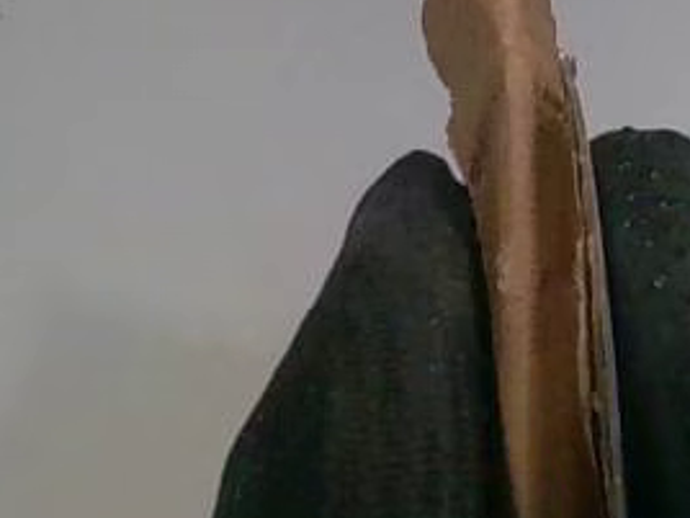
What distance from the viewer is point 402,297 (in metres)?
0.07

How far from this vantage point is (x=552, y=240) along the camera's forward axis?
0.07 metres

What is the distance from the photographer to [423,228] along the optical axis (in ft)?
0.25

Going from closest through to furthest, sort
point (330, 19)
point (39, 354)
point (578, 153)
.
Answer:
point (578, 153), point (39, 354), point (330, 19)

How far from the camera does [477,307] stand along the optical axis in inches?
2.84

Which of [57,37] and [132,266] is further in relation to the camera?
[57,37]

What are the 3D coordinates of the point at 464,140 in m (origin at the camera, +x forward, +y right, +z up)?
(0.087, 0.010, 0.010)

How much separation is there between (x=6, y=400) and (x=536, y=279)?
0.494 feet

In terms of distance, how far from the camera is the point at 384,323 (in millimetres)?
69

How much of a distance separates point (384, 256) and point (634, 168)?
0.073 feet

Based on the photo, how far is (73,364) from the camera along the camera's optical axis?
20.4 cm

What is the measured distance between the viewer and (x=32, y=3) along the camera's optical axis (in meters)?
0.34

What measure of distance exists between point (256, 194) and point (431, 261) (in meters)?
0.16

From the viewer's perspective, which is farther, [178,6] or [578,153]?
[178,6]

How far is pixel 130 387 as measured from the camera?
0.20 metres

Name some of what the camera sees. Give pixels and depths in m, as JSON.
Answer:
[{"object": "torn brown cardboard strip", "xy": [505, 176], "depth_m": 0.078}]

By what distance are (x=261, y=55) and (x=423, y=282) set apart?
21.8 cm

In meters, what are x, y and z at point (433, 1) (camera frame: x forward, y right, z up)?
(0.099, 0.009, 0.025)
